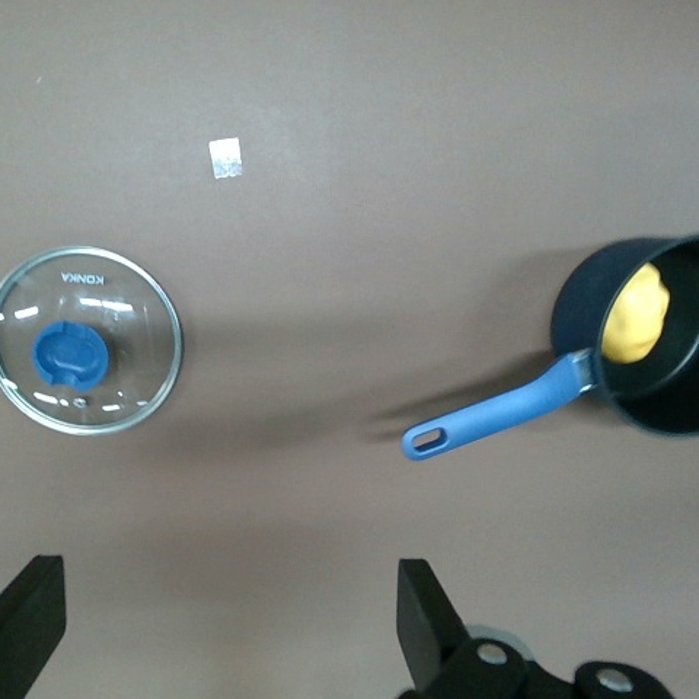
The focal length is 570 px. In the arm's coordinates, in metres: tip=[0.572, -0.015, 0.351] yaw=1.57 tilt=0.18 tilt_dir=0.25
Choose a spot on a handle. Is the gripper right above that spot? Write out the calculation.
Handle: at (564, 382)
Where the gripper would land: (240, 323)
Error right in the image ≈ 0.261 m
Error up in the image ≈ -0.040 m
Image right, in the arm's axes = (cos(yaw), sin(yaw)) = (cos(1.57), sin(1.57)) = (0.001, 1.000)
Image up, in the arm's axes = (-sin(yaw), cos(yaw)) = (-1.000, 0.001)
Move = error right · image right + error up · image up = 0.261 · (0.001, 1.000) + (-0.040) · (-1.000, 0.001) = (0.040, 0.261) m
Target = tip + move = (0.572, -0.015) + (0.040, 0.261) = (0.612, 0.246) m
Distance to move = √(0.040² + 0.261²) = 0.264 m
Lined up (within 0.02 m)? 0.264 ≥ 0.02, so no
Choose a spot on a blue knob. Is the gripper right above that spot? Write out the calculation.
Blue knob: at (69, 350)
Where the gripper would land: (240, 323)
Error right in the image ≈ -0.137 m
Error up in the image ≈ -0.006 m
Image right, in the arm's axes = (cos(yaw), sin(yaw)) = (cos(1.57), sin(1.57)) = (0.001, 1.000)
Image up, in the arm's axes = (-sin(yaw), cos(yaw)) = (-1.000, 0.001)
Move = error right · image right + error up · image up = -0.137 · (0.001, 1.000) + (-0.006) · (-1.000, 0.001) = (0.006, -0.137) m
Target = tip + move = (0.572, -0.015) + (0.006, -0.137) = (0.578, -0.152) m
Distance to move = √(0.006² + (-0.137)²) = 0.137 m
Lined up (within 0.02 m)? 0.137 ≥ 0.02, so no
